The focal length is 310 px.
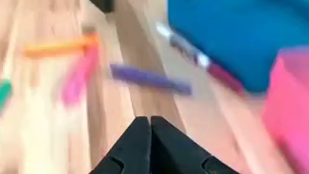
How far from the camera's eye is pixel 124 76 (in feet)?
1.08

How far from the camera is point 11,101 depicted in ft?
0.94

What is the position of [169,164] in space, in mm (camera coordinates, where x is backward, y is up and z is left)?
(-77, -19, -3)

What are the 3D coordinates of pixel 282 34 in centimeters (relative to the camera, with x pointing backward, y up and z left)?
(-42.4, 7.0, -16.9)

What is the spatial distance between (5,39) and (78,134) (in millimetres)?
174

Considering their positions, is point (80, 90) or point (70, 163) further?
point (80, 90)

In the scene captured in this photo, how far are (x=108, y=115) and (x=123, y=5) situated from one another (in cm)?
21.2

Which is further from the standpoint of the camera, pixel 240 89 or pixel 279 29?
pixel 279 29

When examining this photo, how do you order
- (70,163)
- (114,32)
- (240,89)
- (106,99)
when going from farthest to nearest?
(114,32)
(240,89)
(106,99)
(70,163)

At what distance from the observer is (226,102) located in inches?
12.59

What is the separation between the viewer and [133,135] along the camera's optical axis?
3.46 inches

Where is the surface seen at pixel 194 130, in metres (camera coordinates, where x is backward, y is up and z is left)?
(-0.288, -0.040, -0.036)

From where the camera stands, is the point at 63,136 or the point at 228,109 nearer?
the point at 63,136

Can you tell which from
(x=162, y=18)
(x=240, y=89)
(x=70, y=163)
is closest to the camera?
(x=70, y=163)

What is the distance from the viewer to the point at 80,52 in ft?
1.15

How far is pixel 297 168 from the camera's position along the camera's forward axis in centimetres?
26.5

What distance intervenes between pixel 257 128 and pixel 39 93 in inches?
8.40

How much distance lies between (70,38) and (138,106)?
13.6 cm

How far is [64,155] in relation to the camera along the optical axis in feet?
0.83

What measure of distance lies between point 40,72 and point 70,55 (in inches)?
1.69

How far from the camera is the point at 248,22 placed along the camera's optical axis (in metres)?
0.44

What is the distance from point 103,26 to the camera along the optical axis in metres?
0.40

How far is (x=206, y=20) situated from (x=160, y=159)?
1.108 feet
